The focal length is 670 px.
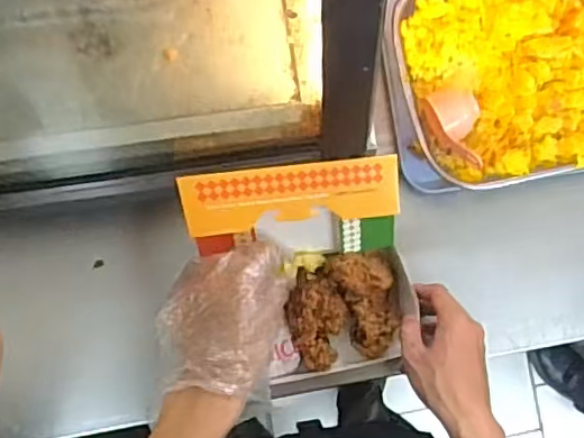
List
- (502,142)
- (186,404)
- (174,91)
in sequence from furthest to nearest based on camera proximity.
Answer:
(502,142)
(174,91)
(186,404)

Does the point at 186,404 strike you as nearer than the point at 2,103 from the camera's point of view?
Yes

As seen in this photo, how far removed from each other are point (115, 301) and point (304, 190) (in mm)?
516

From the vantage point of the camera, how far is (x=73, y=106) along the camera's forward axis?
56.6 centimetres

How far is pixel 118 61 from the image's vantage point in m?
0.571

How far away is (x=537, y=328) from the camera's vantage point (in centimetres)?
66.5

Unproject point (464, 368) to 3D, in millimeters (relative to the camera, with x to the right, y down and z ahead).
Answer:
(150, 130, 556)

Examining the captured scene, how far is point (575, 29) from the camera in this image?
66.1 cm

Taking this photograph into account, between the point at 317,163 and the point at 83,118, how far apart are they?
183 millimetres

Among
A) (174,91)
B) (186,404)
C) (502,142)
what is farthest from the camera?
(502,142)

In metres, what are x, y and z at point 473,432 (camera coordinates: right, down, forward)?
(0.149, 0.176, 0.521)

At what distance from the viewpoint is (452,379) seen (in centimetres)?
54.9

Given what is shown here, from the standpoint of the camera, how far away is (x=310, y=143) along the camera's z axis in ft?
1.812

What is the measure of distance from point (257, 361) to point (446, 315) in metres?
0.174

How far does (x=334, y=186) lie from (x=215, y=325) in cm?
14.7

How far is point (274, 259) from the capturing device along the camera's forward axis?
562 millimetres

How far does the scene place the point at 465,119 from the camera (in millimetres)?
647

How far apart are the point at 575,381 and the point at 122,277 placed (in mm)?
1032

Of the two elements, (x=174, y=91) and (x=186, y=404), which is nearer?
(x=186, y=404)

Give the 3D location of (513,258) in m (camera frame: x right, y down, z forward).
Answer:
(0.234, 0.042, 0.675)

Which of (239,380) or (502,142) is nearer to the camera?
(239,380)

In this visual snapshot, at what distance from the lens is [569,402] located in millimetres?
1448

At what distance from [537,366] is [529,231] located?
3.050 ft
